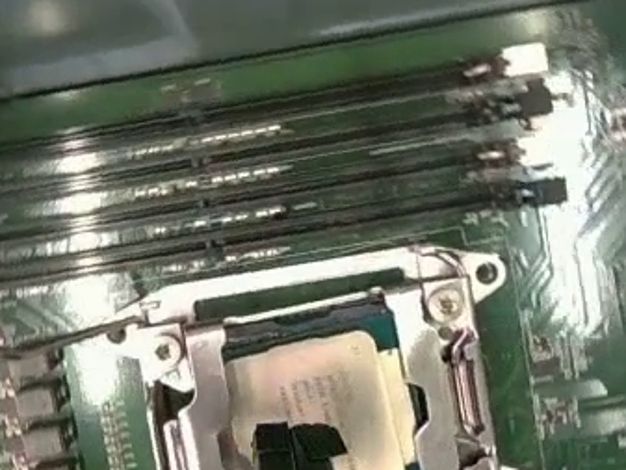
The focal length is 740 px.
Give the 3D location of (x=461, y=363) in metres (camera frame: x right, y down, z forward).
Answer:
(0.036, 0.031, 0.187)

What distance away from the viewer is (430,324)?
0.18 metres

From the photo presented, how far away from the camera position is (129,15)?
0.13m

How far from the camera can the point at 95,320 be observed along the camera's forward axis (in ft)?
0.61

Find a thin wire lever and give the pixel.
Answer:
[30,344]

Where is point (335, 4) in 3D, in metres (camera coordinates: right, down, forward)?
(0.004, -0.047, 0.147)

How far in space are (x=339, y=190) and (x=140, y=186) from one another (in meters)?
0.05

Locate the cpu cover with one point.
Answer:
(192,415)

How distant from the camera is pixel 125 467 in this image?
0.19 m

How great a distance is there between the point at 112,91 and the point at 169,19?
0.05 metres

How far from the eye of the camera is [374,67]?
18.1 centimetres

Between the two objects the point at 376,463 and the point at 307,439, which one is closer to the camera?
the point at 307,439

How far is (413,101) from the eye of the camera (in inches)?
7.16

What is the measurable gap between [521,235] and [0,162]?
0.430 feet

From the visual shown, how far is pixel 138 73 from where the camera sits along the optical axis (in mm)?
179

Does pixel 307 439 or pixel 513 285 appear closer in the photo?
pixel 307 439

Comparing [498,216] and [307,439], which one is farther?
[498,216]

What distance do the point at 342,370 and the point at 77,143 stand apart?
86mm

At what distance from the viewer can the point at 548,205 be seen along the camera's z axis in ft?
0.58
